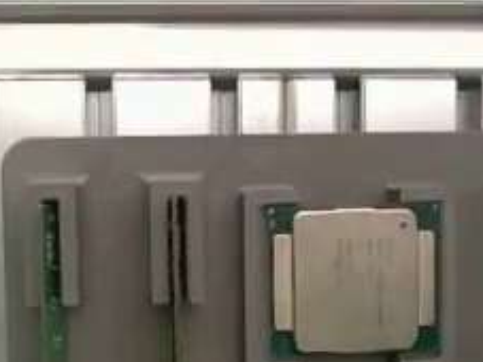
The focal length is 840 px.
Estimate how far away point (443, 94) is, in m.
0.27
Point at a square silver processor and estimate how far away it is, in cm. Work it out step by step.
Location: (354, 254)
Edge pixels: (355, 209), (355, 352)
Size in pixels = 352 - 209 = 143 px
Physical size: about 4.3 cm
Depth = focal length * physical size / size in pixels = 840 * 4.3 / 143 = 25.3 cm
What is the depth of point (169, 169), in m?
0.26
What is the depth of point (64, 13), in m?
0.27
